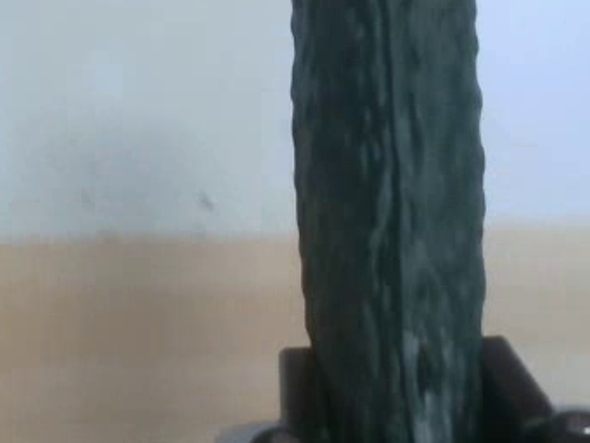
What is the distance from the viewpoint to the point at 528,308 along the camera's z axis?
0.374 m

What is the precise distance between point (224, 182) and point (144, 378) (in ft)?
0.275

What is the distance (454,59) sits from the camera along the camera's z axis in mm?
161

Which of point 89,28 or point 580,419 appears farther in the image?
point 89,28

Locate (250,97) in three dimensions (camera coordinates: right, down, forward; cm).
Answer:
(-1.8, -4.9, 41.3)

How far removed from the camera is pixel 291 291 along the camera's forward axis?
0.370m

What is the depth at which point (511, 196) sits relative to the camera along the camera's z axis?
0.399m

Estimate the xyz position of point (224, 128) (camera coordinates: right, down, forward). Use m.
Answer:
(-0.028, -0.036, 0.406)

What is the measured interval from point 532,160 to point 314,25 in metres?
0.260

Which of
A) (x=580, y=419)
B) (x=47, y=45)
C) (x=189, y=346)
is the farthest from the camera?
(x=47, y=45)

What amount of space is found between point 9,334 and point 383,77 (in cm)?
23.5

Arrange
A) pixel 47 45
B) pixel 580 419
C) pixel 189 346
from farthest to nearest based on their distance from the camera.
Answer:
pixel 47 45 > pixel 189 346 > pixel 580 419

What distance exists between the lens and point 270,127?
1.337 ft

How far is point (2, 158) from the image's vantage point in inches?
15.45

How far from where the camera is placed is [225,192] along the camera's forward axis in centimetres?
39.2

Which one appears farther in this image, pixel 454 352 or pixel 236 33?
pixel 236 33

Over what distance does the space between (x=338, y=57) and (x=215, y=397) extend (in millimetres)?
211

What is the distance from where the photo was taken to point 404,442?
0.151m

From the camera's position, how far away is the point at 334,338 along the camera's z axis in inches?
6.20

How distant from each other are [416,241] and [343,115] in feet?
0.072

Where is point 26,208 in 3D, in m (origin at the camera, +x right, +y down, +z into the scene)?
(-0.099, -0.005, 0.382)

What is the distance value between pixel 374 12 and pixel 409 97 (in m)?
0.014

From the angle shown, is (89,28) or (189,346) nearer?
(189,346)
